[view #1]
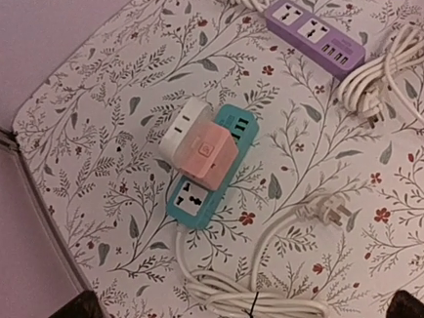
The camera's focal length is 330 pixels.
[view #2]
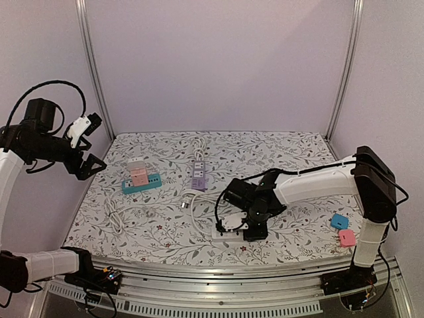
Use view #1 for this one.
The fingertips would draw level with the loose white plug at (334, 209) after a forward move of 23.5 centimeters.
